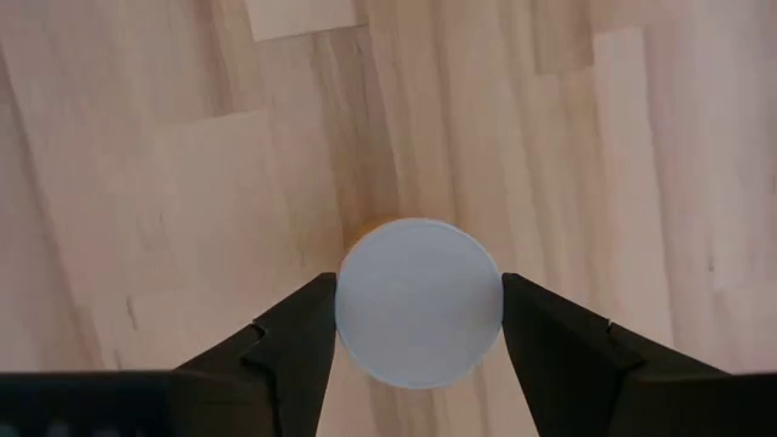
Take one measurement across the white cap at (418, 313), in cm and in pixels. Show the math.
True size ~ 4.7 cm
Edges: (418, 219), (418, 387)
Size in pixels = 387 - 219 = 168 px
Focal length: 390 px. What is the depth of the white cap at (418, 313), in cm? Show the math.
Distance = focal length * true size / size in pixels = 390 * 4.7 / 168 = 10.9 cm
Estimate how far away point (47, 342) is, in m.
0.163
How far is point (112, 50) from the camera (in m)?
0.152
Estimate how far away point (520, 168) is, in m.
0.169
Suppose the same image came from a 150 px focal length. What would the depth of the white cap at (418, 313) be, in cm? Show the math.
Distance = focal length * true size / size in pixels = 150 * 4.7 / 168 = 4.2 cm
